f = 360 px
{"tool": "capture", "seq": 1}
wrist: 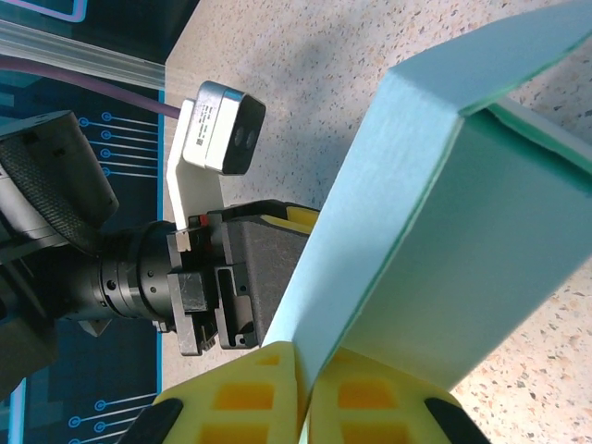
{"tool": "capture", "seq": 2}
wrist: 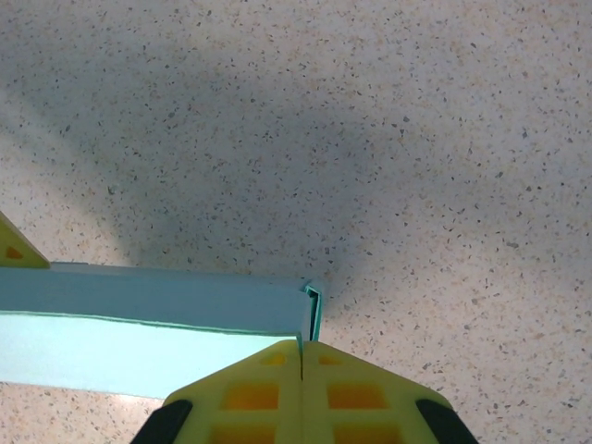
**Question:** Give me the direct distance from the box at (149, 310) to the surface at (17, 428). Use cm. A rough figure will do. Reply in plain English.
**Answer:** The box at (149, 310) and the surface at (17, 428) sit about 26 centimetres from each other.

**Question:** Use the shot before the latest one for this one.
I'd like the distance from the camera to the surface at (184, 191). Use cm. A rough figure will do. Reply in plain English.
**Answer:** The camera is separated from the surface at (184, 191) by 19 centimetres.

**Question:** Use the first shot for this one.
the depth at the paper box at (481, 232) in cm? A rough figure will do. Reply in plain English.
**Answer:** The paper box at (481, 232) lies at roughly 8 centimetres from the camera.

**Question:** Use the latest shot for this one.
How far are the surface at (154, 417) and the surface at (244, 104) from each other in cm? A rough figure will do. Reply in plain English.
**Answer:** Between the surface at (154, 417) and the surface at (244, 104), the distance is 24 centimetres.

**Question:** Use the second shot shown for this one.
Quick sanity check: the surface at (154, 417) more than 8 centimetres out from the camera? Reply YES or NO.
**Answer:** NO.

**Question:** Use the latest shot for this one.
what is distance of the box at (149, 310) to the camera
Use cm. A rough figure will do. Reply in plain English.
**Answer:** The camera sees the box at (149, 310) at a depth of 10 centimetres.

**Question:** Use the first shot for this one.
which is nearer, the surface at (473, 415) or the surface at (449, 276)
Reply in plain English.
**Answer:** Of the surface at (473, 415) and the surface at (449, 276), the shallower in depth is the surface at (449, 276).

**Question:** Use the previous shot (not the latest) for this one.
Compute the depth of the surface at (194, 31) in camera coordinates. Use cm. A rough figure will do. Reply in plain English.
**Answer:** Relative to the camera, the surface at (194, 31) sits at a depth of 55 centimetres.

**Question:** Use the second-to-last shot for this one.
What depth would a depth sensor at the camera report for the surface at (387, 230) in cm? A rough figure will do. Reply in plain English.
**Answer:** The camera's distance to the surface at (387, 230) comes out to 6 centimetres.

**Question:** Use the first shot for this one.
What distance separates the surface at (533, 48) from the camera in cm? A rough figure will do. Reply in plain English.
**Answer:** The scene depth at the surface at (533, 48) is 7 centimetres.

